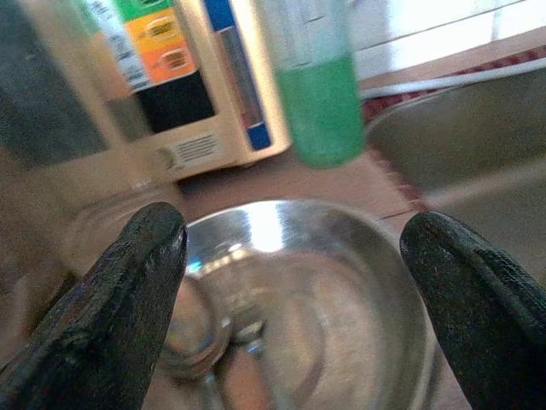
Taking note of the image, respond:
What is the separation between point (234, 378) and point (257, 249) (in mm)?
73

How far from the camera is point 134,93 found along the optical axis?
24.0 cm

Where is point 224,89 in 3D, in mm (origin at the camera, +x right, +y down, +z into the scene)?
(-37, -84, 248)

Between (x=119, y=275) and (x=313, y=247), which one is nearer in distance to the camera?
(x=119, y=275)

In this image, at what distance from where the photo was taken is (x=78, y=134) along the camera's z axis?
0.24 metres

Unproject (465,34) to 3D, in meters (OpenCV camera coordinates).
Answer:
(0.241, -0.217, 0.431)

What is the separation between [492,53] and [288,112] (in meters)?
0.31

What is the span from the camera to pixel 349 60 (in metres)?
0.25

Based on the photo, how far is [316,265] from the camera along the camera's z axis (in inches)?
7.50

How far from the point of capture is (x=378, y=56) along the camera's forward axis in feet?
1.41

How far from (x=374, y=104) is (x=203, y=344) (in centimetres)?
31.6

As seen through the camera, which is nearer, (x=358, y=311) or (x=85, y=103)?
(x=358, y=311)

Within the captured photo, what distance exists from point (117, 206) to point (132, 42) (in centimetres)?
11.8

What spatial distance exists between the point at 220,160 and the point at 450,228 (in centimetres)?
21.5

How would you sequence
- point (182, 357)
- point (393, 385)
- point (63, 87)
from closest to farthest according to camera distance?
1. point (393, 385)
2. point (182, 357)
3. point (63, 87)

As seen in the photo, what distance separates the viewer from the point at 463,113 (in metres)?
0.39

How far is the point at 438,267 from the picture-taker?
0.279 ft

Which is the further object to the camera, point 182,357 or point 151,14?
point 151,14

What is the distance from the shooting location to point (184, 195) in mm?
297

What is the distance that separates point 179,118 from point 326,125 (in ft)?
0.37

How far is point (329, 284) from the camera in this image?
18.0 cm

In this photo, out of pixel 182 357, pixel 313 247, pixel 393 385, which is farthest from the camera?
pixel 313 247

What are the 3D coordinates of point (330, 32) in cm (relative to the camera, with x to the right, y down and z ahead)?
(3.7, -11.7, 23.1)
